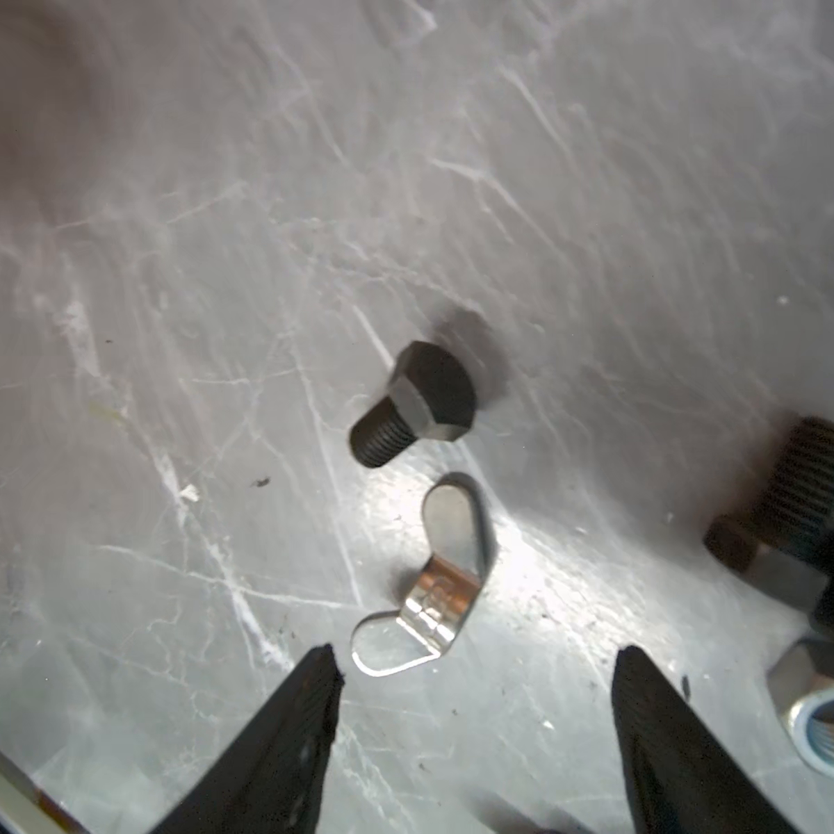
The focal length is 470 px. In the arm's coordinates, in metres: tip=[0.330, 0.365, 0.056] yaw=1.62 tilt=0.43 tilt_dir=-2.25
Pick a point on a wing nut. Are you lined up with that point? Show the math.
Wing nut: at (437, 583)
Spot straight below the gripper: (514, 573)
Offset right in the image ≈ -0.017 m
Offset up in the image ≈ 0.002 m
Image right, in the arm's axes = (cos(yaw), sin(yaw)) = (cos(1.62), sin(1.62)) = (-0.049, 0.999)
Image up, in the arm's axes = (-sin(yaw), cos(yaw)) = (-0.999, -0.049)
Move = offset right × image right + offset up × image up = -0.017 × (-0.049, 0.999) + 0.002 × (-0.999, -0.049) = (-0.001, -0.017) m
New position = tip + move = (0.330, 0.365) + (-0.001, -0.017) = (0.329, 0.348) m
Length of the move = √((-0.001)² + (-0.017)²) = 0.017 m
Lined up (within 0.02 m)? 0.017 < 0.02, so yes
